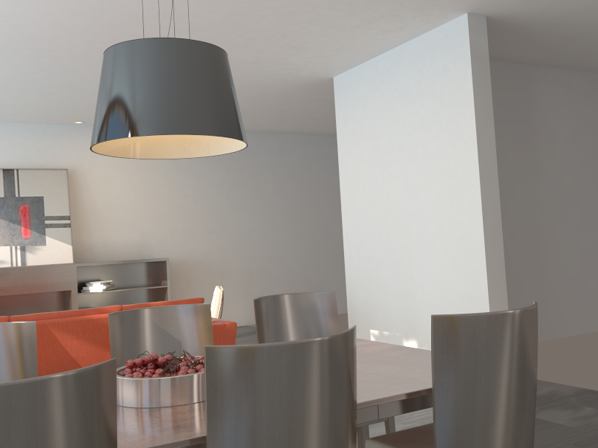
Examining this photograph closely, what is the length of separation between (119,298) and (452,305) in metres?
5.40

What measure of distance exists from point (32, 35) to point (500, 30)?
166 inches

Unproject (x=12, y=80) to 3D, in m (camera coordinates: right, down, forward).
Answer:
(-3.02, -1.52, 7.02)

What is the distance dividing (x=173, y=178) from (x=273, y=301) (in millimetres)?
7077

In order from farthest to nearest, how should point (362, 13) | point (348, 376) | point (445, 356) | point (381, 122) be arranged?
point (381, 122) > point (362, 13) > point (445, 356) > point (348, 376)

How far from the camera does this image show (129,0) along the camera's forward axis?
4.97 meters

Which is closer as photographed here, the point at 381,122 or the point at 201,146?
the point at 201,146

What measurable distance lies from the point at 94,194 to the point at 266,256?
9.45 feet

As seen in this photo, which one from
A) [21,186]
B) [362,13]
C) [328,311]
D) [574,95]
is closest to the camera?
[328,311]

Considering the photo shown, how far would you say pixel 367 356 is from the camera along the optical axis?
2877mm

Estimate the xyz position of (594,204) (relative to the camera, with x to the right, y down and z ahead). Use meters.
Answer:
(3.58, -0.23, 7.78)

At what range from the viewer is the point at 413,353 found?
2.87 meters

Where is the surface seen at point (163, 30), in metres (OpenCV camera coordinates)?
(-1.17, -1.68, 5.68)

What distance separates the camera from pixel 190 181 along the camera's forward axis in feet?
33.9

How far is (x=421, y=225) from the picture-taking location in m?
6.23

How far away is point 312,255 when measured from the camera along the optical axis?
11.3m

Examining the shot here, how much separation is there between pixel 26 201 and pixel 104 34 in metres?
4.06

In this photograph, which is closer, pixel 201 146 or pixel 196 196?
pixel 201 146

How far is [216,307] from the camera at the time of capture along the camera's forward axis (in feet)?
22.1

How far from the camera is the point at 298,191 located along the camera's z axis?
11213mm

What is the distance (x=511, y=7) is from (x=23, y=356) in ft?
15.3

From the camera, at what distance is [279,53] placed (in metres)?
6.51
